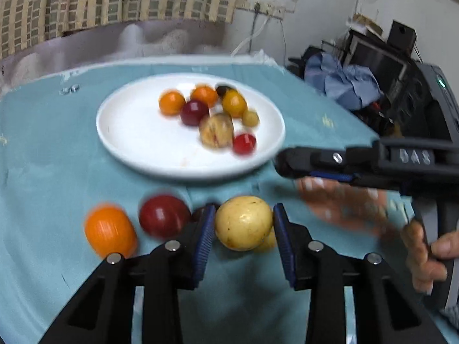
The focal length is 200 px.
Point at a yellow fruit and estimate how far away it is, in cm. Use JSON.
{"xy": [243, 222], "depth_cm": 10.9}
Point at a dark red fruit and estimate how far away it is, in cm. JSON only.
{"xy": [162, 216], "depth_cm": 13.1}
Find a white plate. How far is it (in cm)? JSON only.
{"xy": [120, 132], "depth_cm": 21.7}
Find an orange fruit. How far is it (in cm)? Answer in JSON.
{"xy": [110, 233], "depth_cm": 10.5}
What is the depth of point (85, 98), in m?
0.26
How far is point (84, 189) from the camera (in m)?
0.15
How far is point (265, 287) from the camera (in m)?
0.13
